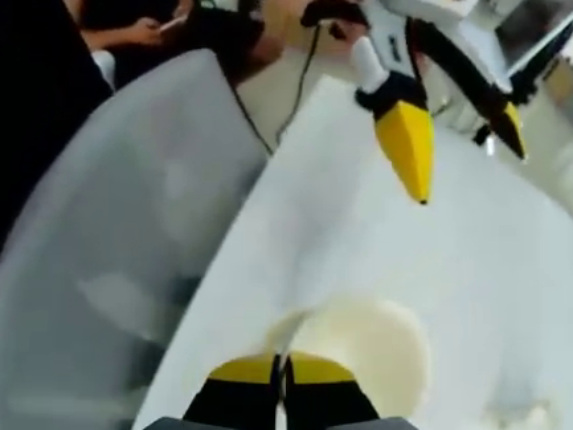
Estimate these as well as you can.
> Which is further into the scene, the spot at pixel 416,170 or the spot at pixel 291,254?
The spot at pixel 291,254
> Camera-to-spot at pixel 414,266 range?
Approx. 32.4 centimeters
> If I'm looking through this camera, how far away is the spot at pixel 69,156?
Approx. 16.6 centimeters
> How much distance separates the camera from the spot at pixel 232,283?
Approx. 29.0 centimeters
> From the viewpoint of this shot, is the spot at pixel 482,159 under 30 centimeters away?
Nope
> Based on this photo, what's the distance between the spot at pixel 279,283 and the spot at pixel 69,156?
Approx. 23.9 centimeters
